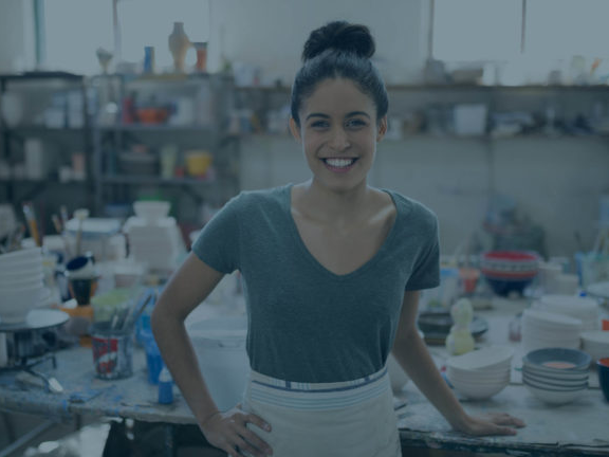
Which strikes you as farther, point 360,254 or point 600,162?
point 600,162

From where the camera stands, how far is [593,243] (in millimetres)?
5492

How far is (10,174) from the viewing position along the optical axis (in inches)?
237

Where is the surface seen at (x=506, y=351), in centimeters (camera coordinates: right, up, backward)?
(58, -35, -190)

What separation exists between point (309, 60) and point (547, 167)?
4.68m

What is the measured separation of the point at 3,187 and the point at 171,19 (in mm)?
2326

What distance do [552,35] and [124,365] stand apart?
4784 mm

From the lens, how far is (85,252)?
307 centimetres

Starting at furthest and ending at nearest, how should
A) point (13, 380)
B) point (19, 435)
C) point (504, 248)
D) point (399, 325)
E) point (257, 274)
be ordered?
point (504, 248) > point (19, 435) > point (13, 380) > point (399, 325) > point (257, 274)

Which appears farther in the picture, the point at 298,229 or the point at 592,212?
the point at 592,212

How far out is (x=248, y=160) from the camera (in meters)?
5.97

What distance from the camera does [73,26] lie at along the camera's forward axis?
6262mm

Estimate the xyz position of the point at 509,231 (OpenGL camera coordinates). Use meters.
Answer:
(1.62, -0.02, -5.27)

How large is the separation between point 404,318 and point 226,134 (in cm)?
437

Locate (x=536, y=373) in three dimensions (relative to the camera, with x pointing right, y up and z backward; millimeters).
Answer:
(630, -395, -1807)

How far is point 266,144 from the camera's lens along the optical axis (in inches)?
233

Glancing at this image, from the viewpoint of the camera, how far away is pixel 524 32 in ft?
18.1

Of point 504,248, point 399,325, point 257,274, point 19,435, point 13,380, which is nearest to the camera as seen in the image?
point 257,274

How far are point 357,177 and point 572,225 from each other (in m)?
4.75

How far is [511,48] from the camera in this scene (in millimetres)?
5532

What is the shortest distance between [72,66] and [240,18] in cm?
176

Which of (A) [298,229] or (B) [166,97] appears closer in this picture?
(A) [298,229]

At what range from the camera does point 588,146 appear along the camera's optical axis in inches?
215
